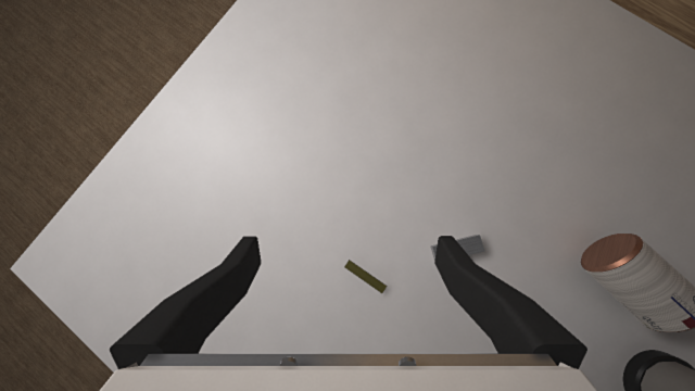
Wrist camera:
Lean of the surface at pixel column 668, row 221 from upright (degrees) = 90
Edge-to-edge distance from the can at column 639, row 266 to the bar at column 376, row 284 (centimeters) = 27.5
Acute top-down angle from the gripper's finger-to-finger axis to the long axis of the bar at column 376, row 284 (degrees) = 34
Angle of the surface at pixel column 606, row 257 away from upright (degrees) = 0
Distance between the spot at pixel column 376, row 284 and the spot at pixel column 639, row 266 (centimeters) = 32.6
